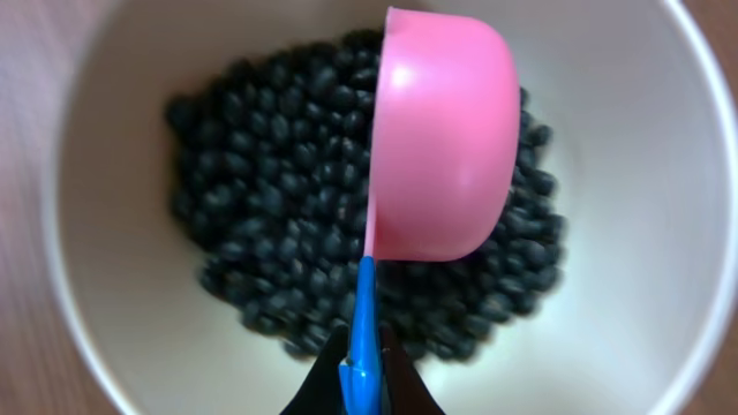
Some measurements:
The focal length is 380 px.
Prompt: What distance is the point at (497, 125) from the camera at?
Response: 10.2 cm

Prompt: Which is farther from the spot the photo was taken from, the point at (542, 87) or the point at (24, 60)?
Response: The point at (24, 60)

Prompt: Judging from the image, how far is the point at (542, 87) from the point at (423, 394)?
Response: 12.4 cm

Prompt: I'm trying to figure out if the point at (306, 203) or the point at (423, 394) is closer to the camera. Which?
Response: The point at (423, 394)

